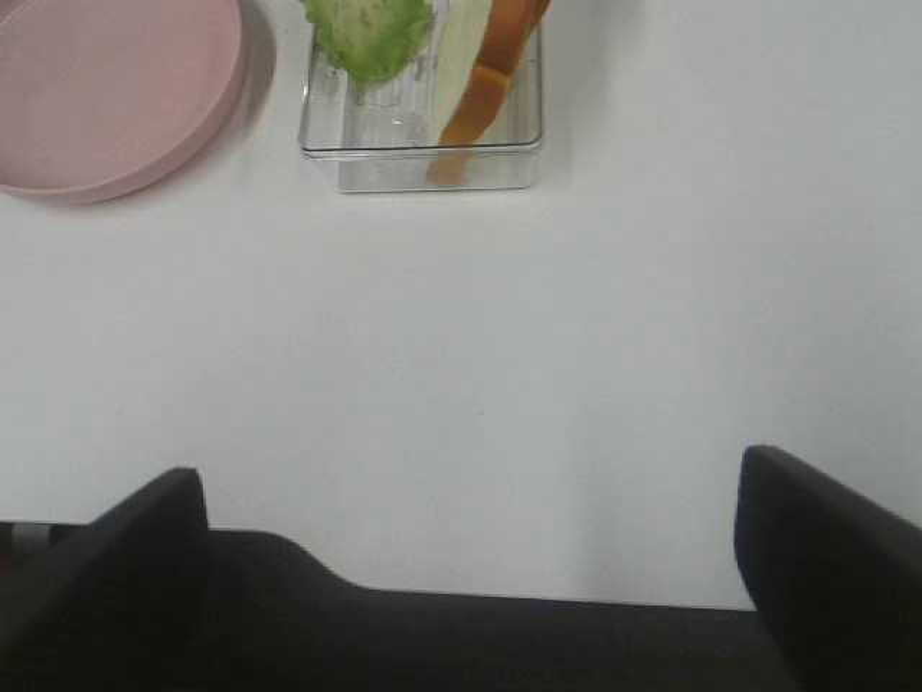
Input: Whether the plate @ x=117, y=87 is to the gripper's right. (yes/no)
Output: no
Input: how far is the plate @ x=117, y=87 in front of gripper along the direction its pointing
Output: 38.2 centimetres ahead.
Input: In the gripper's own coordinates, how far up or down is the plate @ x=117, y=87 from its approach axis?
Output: Nudge it 4.6 centimetres up.
